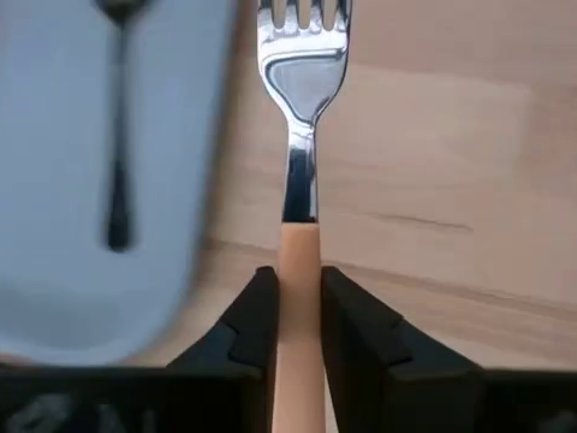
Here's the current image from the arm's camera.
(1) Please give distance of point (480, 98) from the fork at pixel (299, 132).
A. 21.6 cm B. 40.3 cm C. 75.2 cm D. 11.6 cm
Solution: D.
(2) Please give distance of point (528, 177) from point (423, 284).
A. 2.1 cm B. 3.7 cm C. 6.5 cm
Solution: C.
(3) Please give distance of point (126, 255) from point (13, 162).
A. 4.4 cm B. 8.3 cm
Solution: B.
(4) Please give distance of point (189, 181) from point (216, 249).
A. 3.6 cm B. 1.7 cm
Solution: A.
